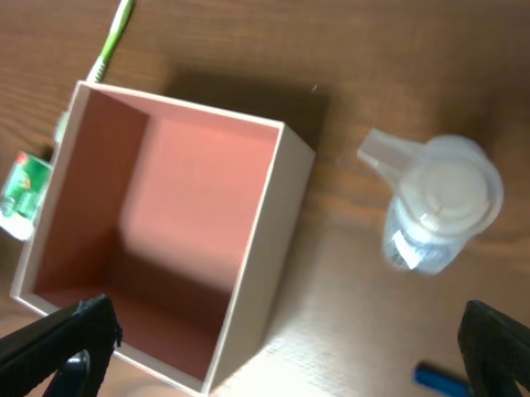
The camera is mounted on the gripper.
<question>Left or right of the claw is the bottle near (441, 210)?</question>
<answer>right</answer>
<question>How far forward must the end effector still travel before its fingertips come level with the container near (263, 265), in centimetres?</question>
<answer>15.3 centimetres</answer>
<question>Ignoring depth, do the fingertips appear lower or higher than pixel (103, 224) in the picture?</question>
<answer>lower</answer>
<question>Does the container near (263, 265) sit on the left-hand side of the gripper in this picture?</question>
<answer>yes</answer>
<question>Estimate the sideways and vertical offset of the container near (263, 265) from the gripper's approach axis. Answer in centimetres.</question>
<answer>1.6 centimetres left, 8.8 centimetres down</answer>
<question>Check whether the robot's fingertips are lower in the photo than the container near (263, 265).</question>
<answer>yes</answer>
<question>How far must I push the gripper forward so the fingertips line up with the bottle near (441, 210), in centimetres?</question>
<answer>7.4 centimetres</answer>
